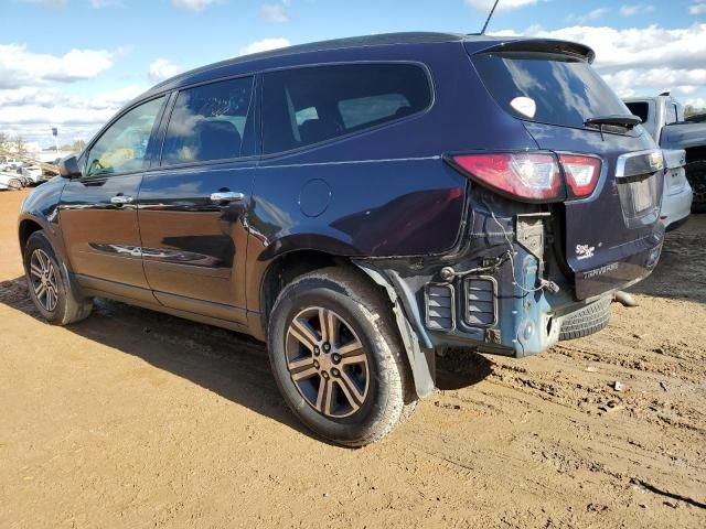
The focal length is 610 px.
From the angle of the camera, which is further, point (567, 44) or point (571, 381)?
point (571, 381)

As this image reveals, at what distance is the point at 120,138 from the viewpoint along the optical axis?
460 cm

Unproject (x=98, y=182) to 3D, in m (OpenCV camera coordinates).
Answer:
(-1.91, -0.62, 4.57)

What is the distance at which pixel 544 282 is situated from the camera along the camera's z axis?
2.57 meters

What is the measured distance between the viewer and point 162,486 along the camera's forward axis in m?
2.84

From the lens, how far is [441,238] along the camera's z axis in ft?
8.60

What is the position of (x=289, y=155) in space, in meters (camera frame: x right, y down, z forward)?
(-0.34, -0.58, 3.23)

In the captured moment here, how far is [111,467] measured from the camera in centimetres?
302

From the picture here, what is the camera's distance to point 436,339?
277cm

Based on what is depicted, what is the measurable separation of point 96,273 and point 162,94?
1.52 meters

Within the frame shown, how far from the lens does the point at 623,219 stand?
2.86 metres

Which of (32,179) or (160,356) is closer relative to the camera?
(160,356)

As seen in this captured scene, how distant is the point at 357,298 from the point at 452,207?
67 cm

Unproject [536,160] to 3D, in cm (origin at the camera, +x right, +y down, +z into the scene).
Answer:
(76, -43, 250)

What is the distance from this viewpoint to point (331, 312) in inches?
119

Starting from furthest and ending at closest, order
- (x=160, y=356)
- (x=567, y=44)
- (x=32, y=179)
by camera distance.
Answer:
(x=32, y=179) > (x=160, y=356) > (x=567, y=44)

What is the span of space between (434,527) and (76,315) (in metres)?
3.94

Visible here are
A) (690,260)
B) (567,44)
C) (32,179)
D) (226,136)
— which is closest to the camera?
(567,44)

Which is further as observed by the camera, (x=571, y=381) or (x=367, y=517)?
(x=571, y=381)

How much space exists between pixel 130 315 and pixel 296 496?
11.4ft

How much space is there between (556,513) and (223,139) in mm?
2677

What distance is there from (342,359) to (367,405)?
10.0 inches

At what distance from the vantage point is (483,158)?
8.30 ft
